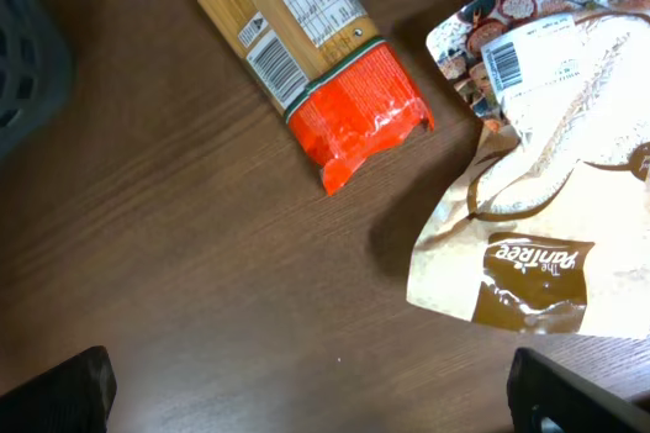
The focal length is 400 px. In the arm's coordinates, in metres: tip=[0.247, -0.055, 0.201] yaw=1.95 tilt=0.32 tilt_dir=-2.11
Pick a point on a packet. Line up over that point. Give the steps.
Packet: pixel (311, 48)
Where the gripper would land: (371, 220)
Error right in the picture: about -0.037 m
Error up in the picture: about 0.115 m
Picture right, in the arm's axes = (cos(yaw), sin(yaw)) = (cos(1.95), sin(1.95)) = (-0.370, 0.929)
Picture up, in the arm's axes = (-sin(yaw), cos(yaw)) = (-0.929, -0.370)
Move = error right * picture right + error up * picture up = -0.037 * (-0.370, 0.929) + 0.115 * (-0.929, -0.370) = (-0.093, -0.077) m
Goal = tip + move = (0.247, -0.055) + (-0.093, -0.077) = (0.154, -0.132) m
Length of the move = sqrt((-0.093)^2 + (-0.077)^2) = 0.121 m
Lined up already (within 0.02 m)? 0.121 >= 0.02, so no
